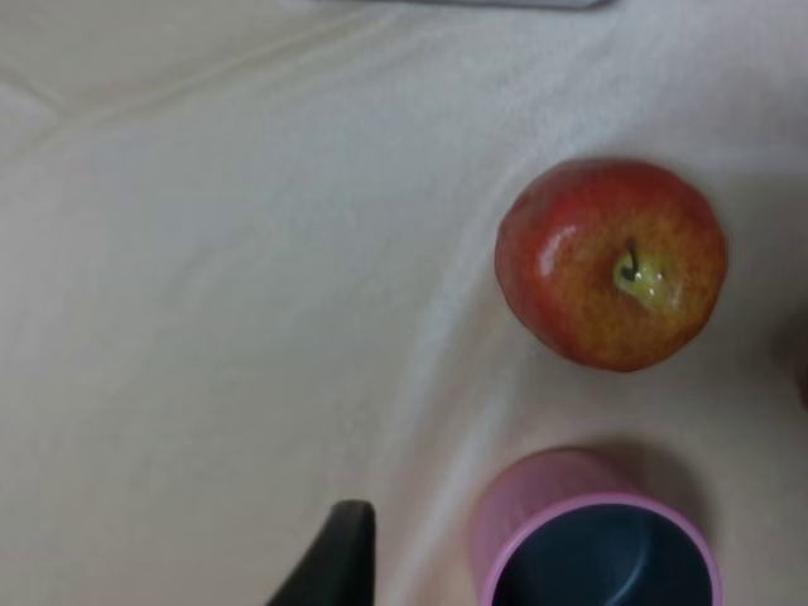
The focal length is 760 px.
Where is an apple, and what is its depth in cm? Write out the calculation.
Location: (610, 255)
Endpoints: (519, 197), (703, 324)
Size in the image = sqrt((703 - 519)^2 + (324 - 197)^2) = 224 px
True size ≈ 7.6 cm
Depth = focal length * true size / size in the image = 760 * 7.6 / 224 = 25.8 cm
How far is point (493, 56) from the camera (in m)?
0.297
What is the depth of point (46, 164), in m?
0.287
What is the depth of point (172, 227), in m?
0.294
